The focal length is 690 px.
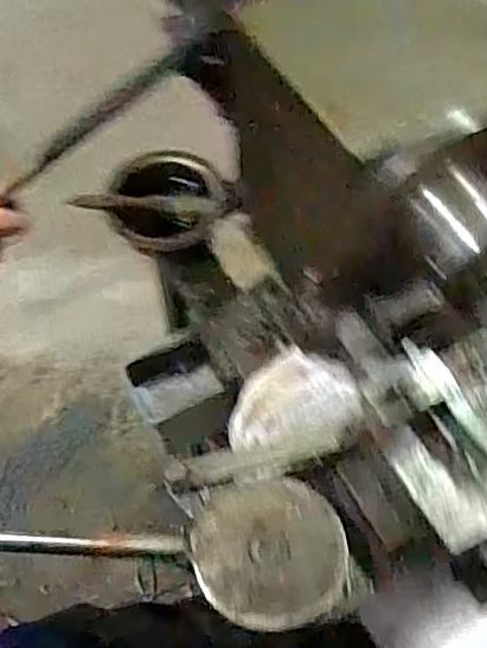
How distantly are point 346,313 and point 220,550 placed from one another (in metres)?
0.25

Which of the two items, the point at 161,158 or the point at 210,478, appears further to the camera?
the point at 161,158

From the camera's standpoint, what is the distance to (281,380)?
0.69 meters

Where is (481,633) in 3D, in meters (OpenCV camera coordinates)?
(0.192, 0.252, 0.535)

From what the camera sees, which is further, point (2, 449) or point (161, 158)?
point (2, 449)

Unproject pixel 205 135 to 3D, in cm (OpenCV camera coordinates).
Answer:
(-4.4, -19.4, 77.7)

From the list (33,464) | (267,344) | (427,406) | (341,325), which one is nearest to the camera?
(427,406)

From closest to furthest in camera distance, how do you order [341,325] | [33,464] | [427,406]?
[427,406] → [341,325] → [33,464]

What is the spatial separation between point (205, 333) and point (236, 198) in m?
0.18

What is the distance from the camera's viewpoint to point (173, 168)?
826 millimetres

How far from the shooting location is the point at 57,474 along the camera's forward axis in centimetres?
146.6

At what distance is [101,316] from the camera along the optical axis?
1588 millimetres

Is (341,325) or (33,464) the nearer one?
(341,325)

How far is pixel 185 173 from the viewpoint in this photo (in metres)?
0.83

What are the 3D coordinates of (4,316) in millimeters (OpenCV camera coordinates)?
(-568, -6, 1609)

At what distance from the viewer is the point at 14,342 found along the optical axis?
1.57 meters

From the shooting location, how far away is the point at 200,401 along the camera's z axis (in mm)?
748

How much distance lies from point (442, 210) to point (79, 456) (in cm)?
116.0

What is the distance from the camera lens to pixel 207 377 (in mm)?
755

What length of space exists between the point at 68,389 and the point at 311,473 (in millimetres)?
1125

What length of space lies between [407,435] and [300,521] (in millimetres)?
91

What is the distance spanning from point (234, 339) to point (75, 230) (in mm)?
967

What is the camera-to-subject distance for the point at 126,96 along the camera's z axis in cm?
61.6
